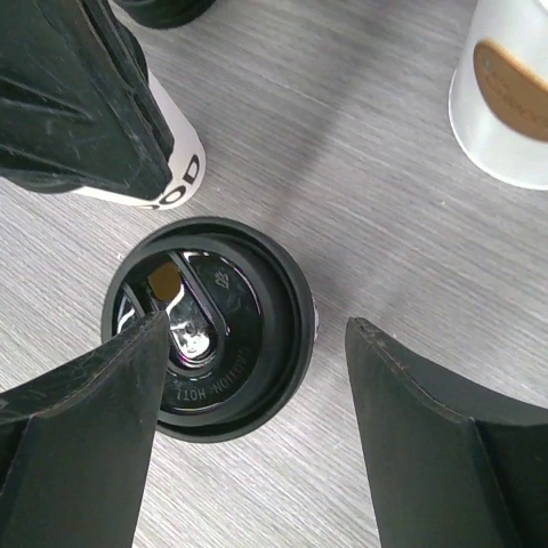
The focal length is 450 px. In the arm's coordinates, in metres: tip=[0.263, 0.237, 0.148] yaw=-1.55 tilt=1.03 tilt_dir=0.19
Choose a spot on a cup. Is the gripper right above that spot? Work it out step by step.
Cup: pixel (539, 109)
Spot straight below the gripper: (263, 328)
Gap right in the picture ≈ 0.103 m
Gap up in the picture ≈ 0.084 m
Picture right, in the arm's axes = (cos(yaw), sin(yaw)) = (cos(-1.55), sin(-1.55)) = (0.021, -1.000)
Picture up, in the arm's axes = (-sin(yaw), cos(yaw)) = (1.000, 0.021)
Move = gap right * picture right + gap up * picture up = 0.103 * (0.021, -1.000) + 0.084 * (1.000, 0.021) = (0.086, -0.101) m
Goal = tip + move = (0.263, 0.237) + (0.086, -0.101) = (0.349, 0.136) m
Distance to move = sqrt(0.086^2 + (-0.101)^2) = 0.133 m
Lined up (within 0.02 m)? 0.133 >= 0.02, so no
